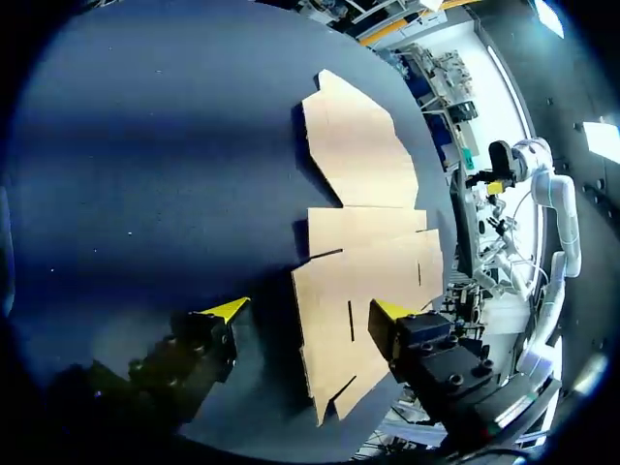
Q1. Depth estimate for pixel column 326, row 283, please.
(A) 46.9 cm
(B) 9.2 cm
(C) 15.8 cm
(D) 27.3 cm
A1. C

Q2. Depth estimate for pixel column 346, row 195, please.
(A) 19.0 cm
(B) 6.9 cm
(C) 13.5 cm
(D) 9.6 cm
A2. A

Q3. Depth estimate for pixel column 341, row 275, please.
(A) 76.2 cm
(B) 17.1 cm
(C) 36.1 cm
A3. B

